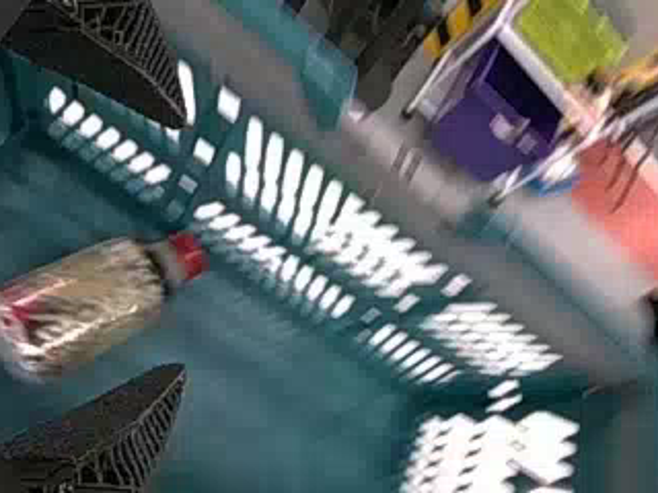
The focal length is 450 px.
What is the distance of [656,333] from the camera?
6.931 ft

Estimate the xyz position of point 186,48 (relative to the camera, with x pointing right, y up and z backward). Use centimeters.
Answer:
(-6.8, 9.6, -21.9)

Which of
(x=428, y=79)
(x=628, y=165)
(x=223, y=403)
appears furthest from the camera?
(x=628, y=165)

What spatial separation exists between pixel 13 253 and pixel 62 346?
9.3 cm

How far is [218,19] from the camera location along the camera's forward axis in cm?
19.8

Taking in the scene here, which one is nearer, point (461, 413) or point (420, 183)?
point (420, 183)

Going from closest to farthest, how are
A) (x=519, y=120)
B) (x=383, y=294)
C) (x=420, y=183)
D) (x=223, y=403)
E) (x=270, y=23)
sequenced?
(x=270, y=23)
(x=420, y=183)
(x=383, y=294)
(x=223, y=403)
(x=519, y=120)

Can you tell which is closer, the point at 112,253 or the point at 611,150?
the point at 112,253

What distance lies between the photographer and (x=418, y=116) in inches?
72.61

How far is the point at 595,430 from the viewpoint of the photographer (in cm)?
26.8

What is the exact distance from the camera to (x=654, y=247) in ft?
8.093

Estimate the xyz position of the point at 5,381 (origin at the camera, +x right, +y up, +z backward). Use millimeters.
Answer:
(-214, -89, -312)

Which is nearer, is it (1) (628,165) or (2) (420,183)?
(2) (420,183)

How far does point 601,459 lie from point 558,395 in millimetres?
61

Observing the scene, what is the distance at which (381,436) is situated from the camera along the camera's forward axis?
421 mm

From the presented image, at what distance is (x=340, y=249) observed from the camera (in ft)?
0.998

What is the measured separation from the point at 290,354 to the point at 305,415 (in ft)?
0.182

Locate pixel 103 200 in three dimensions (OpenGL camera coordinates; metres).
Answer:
(-0.183, 0.038, -0.380)

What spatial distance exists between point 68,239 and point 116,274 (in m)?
0.068

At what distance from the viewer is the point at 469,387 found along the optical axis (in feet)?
1.253

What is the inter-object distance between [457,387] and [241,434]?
190 millimetres

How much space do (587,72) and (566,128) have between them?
8.83 inches

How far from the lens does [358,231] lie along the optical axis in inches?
10.78
